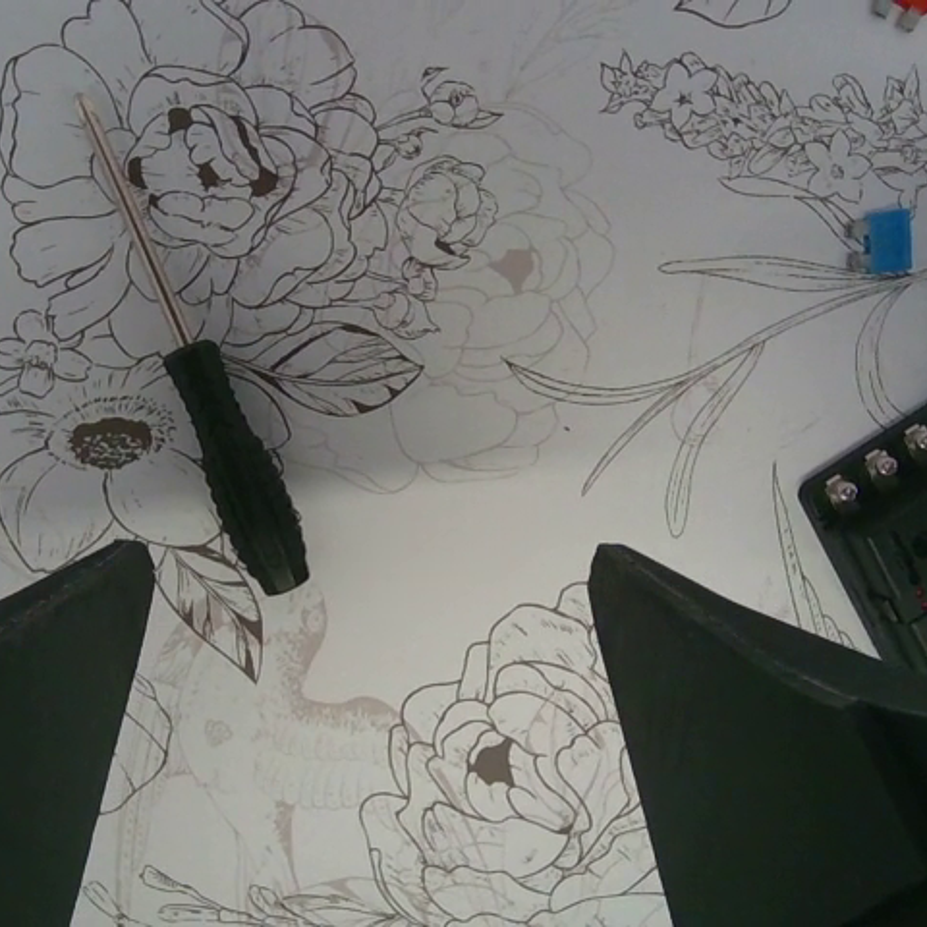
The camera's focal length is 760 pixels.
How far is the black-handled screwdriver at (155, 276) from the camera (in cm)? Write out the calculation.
Real size ≈ 14.9 cm
Endpoints: (78, 97), (290, 590)
Size in the image = √((290 − 78)² + (590 − 97)²) = 537 px
Distance from the camera = focal length × real size ÷ size in the image = 760 × 14.9 ÷ 537 = 21.1 cm
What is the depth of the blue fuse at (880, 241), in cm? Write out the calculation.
Real size ≈ 1.9 cm
Endpoints: (880, 211), (880, 275)
Size in the image = 275 − 211 = 64 px
Distance from the camera = focal length × real size ÷ size in the image = 760 × 1.9 ÷ 64 = 22.6 cm
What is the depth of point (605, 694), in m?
0.241
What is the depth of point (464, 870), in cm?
24.2
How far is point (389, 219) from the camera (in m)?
0.220
